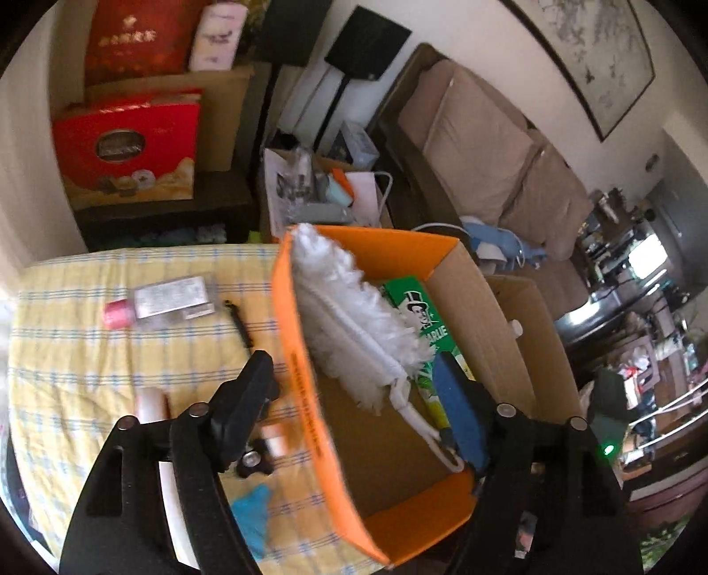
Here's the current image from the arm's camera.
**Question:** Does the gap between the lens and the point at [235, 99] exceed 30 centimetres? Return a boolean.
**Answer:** true

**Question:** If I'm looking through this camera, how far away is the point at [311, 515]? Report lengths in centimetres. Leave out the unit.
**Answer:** 18.9

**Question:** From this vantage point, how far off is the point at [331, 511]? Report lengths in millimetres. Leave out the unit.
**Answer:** 193

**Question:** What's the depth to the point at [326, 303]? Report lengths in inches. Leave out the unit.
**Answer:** 9.6

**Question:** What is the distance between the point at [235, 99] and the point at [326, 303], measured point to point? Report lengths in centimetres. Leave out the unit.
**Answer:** 50.0

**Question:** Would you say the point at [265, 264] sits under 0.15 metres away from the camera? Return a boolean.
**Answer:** false

